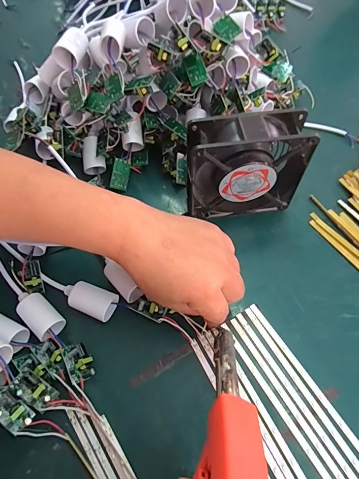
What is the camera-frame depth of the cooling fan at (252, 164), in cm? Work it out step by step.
Opposite edges: (187, 141), (319, 141)
Real size across the line of sight ≈ 14.4 cm
Apparent size = 319 − 187 = 132 px
Focal length ≈ 320 px
Distance = focal length × real size / apparent size = 320 × 14.4 / 132 = 34.9 cm
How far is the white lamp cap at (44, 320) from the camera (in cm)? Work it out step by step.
Opposite edges: (21, 296), (56, 335)
Real size across the line of sight ≈ 5.3 cm
Apparent size = √((56 − 21)² + (335 − 296)²) = 52 px
Distance = focal length × real size / apparent size = 320 × 5.3 / 52 = 32.6 cm
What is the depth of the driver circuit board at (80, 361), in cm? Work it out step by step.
Opposite edges: (71, 344), (86, 381)
Real size across the line of sight ≈ 3.8 cm
Apparent size = √((86 − 71)² + (381 − 344)²) = 40 px
Distance = focal length × real size / apparent size = 320 × 3.8 / 40 = 30.4 cm
